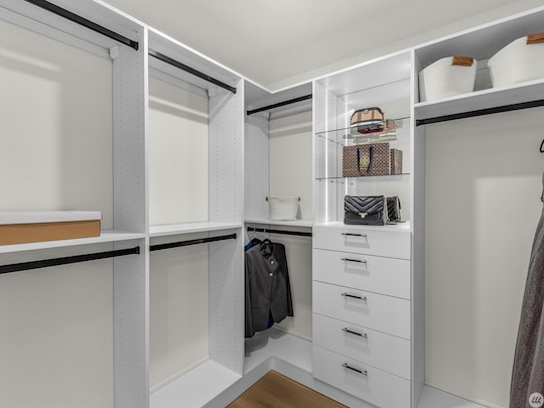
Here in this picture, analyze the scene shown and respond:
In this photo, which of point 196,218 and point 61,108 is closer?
point 61,108

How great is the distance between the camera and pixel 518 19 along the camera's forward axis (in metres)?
1.32

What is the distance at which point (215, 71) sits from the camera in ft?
6.21

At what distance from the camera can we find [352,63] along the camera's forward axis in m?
2.22

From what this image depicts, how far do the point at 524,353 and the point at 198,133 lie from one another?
89.2 inches

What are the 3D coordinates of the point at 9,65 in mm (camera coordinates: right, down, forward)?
(-1179, -622, 1349)

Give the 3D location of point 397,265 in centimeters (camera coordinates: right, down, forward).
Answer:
(71, 35, 162)

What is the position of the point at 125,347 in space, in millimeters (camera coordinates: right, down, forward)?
(-804, 787, 1636)

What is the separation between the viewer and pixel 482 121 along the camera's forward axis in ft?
5.63

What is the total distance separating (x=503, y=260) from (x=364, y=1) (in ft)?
5.65

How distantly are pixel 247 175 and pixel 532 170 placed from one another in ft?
6.31

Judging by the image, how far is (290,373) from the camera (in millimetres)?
2171

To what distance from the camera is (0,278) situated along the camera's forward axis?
1.33 metres

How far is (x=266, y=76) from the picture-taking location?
2.63 metres

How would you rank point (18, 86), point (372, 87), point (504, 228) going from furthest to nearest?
point (372, 87) → point (504, 228) → point (18, 86)

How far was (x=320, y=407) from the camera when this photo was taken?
1.88 m

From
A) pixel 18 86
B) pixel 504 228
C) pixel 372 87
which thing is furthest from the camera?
pixel 372 87

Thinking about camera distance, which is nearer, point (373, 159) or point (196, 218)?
point (373, 159)

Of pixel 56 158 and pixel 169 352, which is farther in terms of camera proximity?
pixel 169 352

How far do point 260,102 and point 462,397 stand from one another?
101 inches

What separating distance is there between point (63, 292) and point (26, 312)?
16cm

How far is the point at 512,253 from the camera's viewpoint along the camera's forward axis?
1.65 m

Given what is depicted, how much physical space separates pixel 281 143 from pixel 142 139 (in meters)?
1.38
